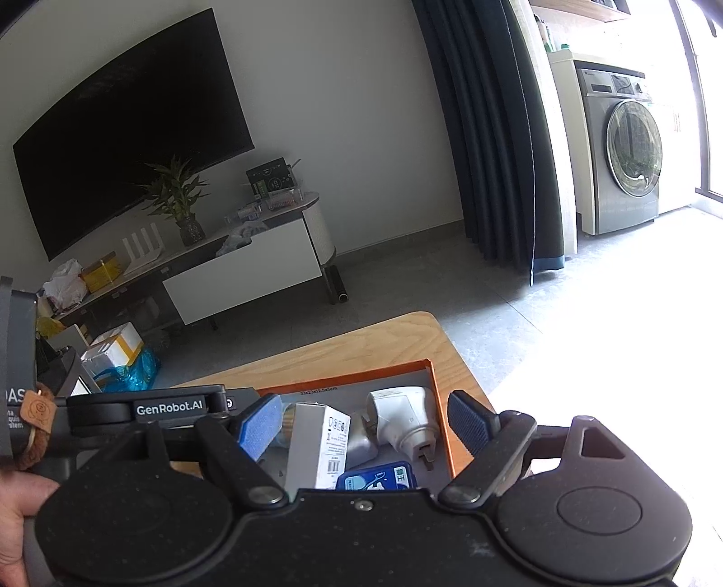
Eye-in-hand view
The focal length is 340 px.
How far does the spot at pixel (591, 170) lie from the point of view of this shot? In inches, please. 44.3 in.
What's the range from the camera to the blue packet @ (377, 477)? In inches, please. 9.0 in.
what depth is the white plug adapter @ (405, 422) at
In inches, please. 10.0 in.
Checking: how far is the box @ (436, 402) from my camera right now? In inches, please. 10.6 in.
